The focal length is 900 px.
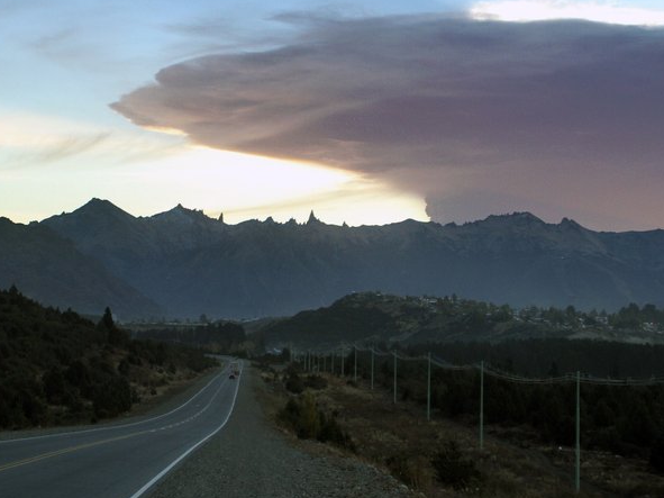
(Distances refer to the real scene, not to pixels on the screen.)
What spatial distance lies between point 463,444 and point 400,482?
32424mm

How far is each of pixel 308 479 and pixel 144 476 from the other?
172 inches

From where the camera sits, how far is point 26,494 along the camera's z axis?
51.1 ft

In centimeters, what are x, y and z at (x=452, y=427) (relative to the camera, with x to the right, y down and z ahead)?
(953, 1420, 7136)

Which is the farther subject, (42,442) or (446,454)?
(446,454)

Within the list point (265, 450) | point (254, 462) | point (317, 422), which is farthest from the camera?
point (317, 422)

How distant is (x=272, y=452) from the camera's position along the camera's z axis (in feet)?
99.4

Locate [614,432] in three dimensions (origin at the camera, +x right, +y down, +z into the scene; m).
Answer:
(19.79, 12.89, 63.59)

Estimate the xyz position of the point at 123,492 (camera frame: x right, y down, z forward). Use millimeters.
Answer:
(-3924, 4581, 16591)

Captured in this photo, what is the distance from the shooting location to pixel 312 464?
2680cm

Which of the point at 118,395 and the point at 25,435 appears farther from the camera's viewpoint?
the point at 118,395

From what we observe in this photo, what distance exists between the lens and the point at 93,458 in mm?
23795

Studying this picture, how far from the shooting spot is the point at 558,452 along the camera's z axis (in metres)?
60.8

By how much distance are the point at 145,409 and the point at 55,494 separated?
5380cm

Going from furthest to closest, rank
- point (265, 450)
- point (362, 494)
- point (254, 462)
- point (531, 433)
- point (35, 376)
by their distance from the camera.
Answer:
point (531, 433) > point (35, 376) > point (265, 450) > point (254, 462) > point (362, 494)

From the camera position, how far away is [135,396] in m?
75.2

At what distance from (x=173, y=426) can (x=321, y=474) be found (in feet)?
77.1

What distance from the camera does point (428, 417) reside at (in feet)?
238

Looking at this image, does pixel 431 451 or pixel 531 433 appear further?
pixel 531 433

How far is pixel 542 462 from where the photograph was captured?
5482 cm

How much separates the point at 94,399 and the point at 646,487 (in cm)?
3452

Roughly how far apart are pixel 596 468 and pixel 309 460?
3093 cm

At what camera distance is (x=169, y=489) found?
1752 centimetres
